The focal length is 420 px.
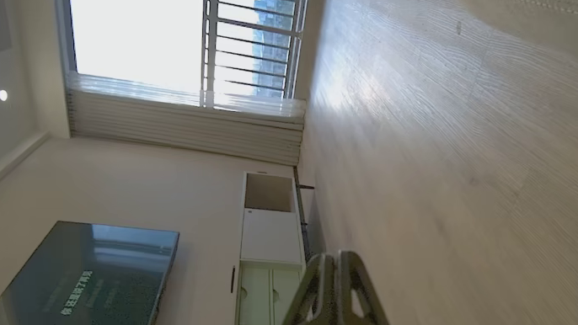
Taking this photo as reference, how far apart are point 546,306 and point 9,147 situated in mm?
3925

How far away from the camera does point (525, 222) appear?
695 mm

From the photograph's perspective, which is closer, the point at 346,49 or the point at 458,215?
the point at 458,215

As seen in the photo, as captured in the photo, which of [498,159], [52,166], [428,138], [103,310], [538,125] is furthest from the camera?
[52,166]

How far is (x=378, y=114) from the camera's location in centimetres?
165.4

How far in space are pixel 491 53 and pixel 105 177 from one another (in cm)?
311.3

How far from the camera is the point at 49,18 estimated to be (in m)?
3.53

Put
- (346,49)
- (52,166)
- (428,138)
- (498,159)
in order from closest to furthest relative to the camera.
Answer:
(498,159) → (428,138) → (346,49) → (52,166)

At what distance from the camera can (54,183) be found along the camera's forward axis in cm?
320.3

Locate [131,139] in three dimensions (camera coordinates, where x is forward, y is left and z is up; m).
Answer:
(3.897, 1.384, 0.193)

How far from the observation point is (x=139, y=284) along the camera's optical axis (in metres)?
2.21

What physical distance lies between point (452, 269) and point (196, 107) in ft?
10.38

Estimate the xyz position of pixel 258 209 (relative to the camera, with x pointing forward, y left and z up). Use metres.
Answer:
(2.607, 0.186, -0.296)

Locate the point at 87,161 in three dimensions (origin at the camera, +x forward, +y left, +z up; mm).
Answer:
(3564, 1623, -1)

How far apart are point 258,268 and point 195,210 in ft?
4.05

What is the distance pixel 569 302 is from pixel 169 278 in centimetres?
215.9

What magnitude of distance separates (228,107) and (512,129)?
10.560 feet

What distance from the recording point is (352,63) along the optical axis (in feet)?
7.27

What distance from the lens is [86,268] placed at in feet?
7.47

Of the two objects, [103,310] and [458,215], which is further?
[103,310]

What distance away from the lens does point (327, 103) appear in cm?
282.1

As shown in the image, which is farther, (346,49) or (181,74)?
(181,74)

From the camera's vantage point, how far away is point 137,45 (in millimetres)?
3783
